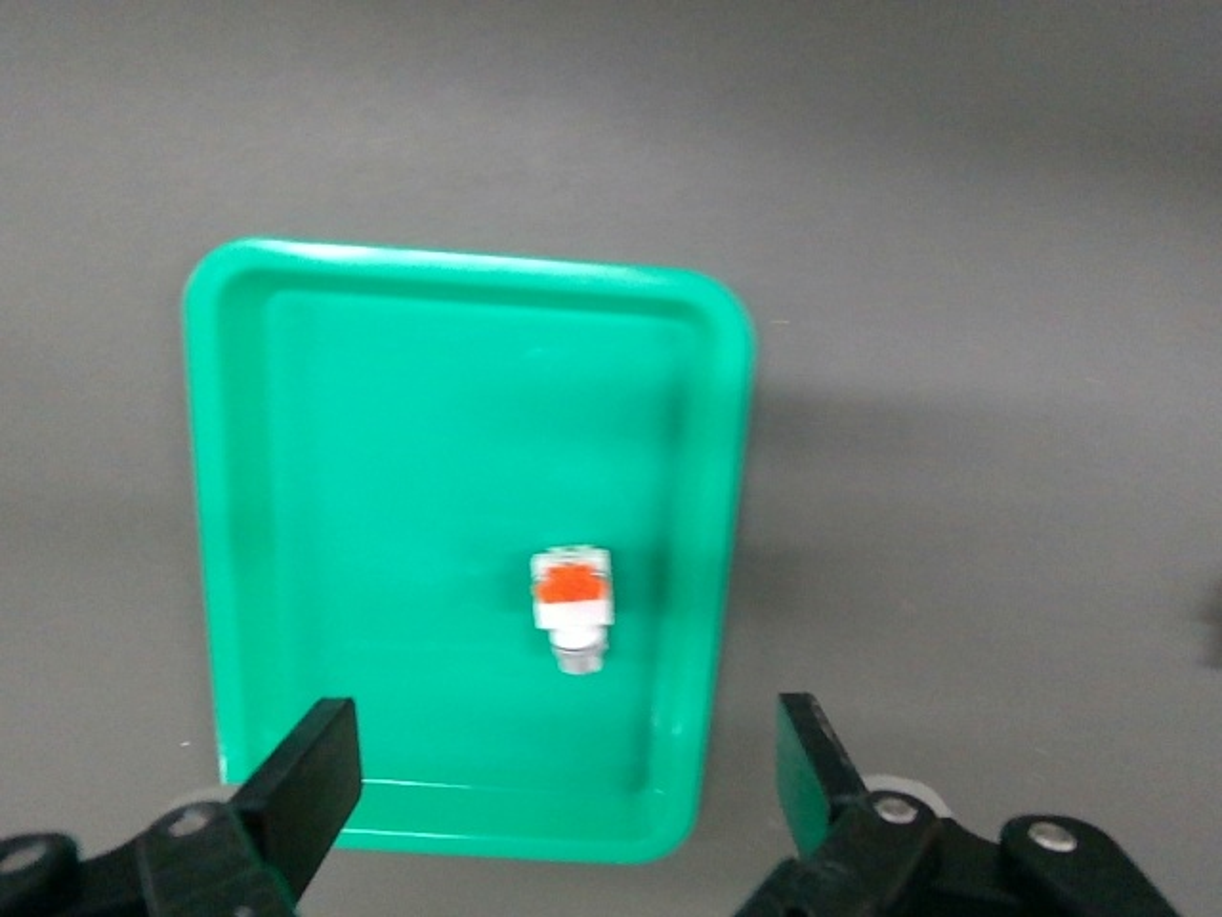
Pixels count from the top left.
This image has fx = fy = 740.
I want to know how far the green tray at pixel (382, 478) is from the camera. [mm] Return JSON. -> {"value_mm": 390}
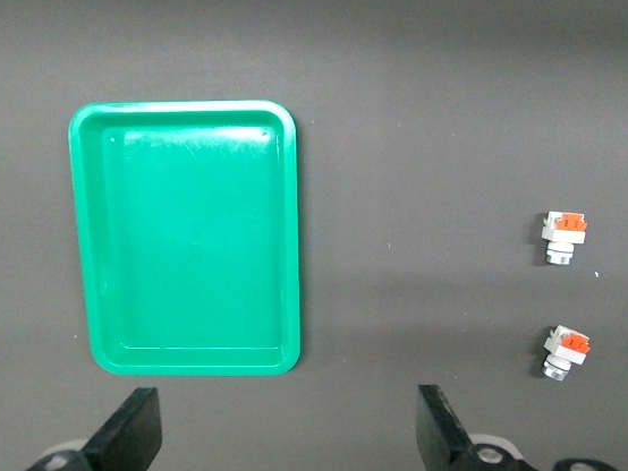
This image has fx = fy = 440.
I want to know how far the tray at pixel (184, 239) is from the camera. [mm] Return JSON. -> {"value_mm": 550}
